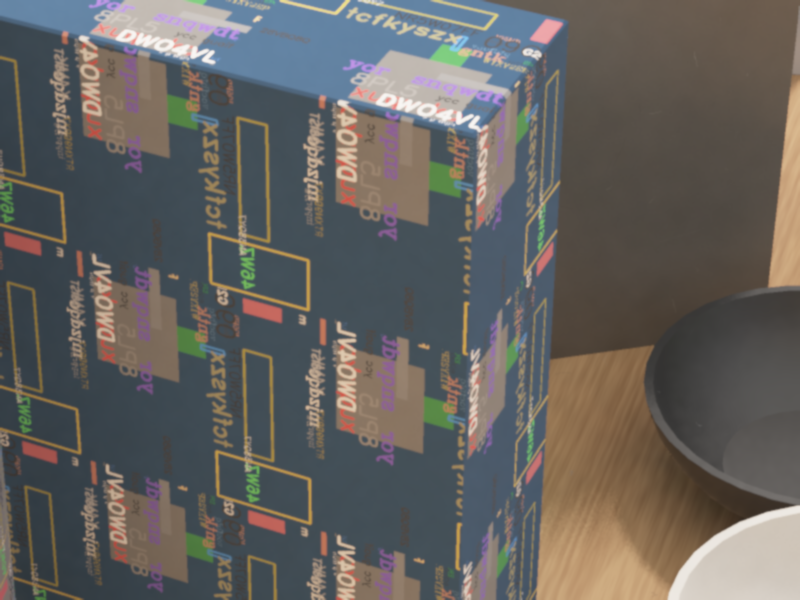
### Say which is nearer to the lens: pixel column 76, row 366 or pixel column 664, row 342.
pixel column 76, row 366

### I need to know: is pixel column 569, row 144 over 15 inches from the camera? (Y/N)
Y

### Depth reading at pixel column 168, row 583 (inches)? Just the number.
31.1

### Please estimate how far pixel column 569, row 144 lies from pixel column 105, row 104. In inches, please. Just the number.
9.4

